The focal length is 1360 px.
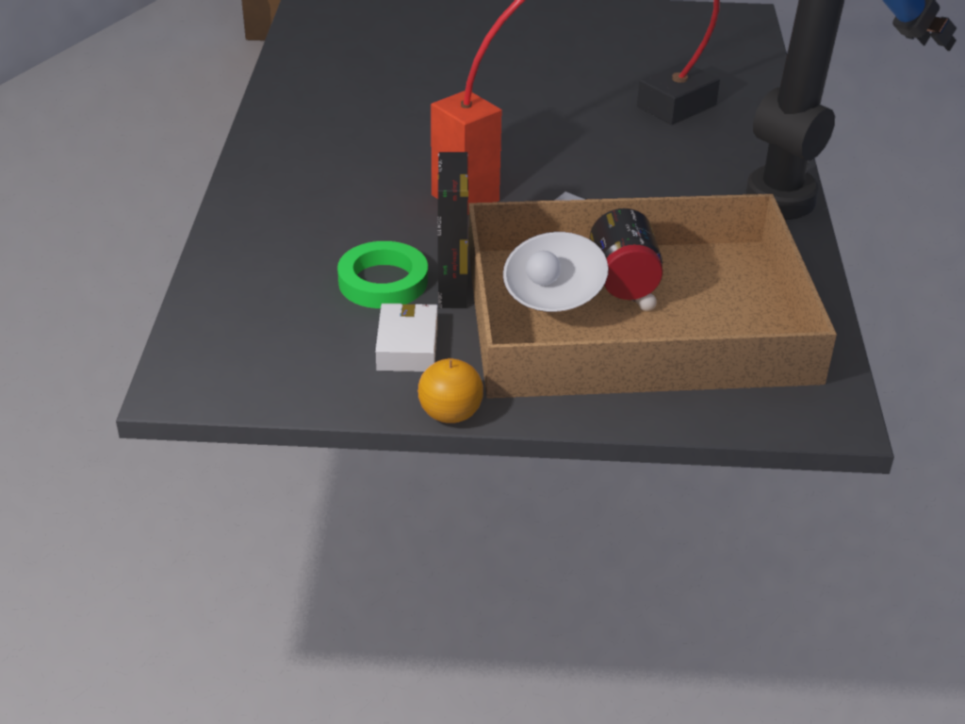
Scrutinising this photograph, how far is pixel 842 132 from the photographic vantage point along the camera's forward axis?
12.494 feet

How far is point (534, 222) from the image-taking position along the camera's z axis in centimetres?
178.4

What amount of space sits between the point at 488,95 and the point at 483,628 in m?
0.931

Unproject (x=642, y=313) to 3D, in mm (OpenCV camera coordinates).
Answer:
(200, -61, 1706)

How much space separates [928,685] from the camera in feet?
7.663

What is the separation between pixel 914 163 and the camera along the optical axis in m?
3.683

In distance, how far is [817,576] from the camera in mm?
2525

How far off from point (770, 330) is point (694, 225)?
203 mm

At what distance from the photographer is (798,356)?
5.175 ft

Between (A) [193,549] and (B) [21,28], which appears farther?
(B) [21,28]

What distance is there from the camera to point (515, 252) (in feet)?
5.529

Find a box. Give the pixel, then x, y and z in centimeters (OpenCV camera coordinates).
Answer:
(406,337), at (-9.0, -2.8, 161.6)

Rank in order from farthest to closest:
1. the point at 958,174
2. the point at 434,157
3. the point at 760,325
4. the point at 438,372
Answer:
the point at 958,174 > the point at 434,157 > the point at 760,325 > the point at 438,372

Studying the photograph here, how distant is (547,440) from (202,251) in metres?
0.571

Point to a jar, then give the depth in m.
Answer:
(629,253), 1.647 m

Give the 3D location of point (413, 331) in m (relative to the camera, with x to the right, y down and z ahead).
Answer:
(-0.083, -0.036, 1.626)

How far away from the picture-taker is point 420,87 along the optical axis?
2164 millimetres

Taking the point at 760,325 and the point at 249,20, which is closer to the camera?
the point at 760,325

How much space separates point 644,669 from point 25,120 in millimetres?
2431
